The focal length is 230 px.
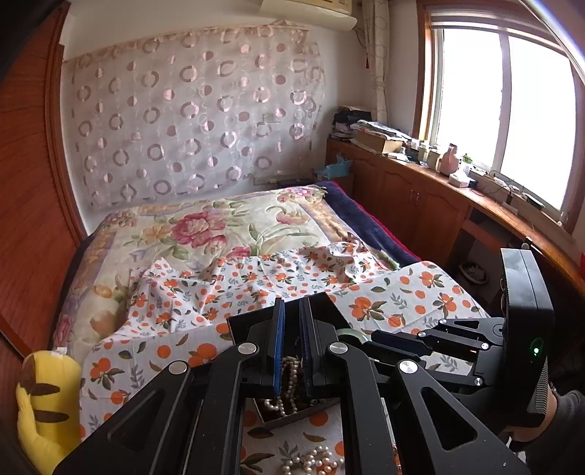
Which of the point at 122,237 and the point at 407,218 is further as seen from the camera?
the point at 407,218

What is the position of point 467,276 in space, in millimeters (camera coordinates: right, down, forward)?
(1205, 195, 1199)

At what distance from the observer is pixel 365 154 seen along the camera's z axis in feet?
5.47

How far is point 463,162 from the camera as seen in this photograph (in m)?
1.16

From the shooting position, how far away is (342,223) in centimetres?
110.9

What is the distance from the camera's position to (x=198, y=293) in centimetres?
63.9

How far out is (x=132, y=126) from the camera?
4.194ft

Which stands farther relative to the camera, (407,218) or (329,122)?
(329,122)

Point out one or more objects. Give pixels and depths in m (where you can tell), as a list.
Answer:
- box (248, 322)
- wooden cabinet (420, 204): 1.310 m

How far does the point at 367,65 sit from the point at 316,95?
0.67 m

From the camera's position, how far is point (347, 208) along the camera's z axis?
1212 mm

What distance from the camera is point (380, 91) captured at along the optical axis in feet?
5.16

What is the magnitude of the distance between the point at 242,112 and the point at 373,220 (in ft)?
4.60

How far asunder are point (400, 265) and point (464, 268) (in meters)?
0.88

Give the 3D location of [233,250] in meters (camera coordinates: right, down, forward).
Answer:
(-0.234, 0.008, 0.872)

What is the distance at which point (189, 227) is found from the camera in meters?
1.00

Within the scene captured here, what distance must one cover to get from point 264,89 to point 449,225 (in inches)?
69.31
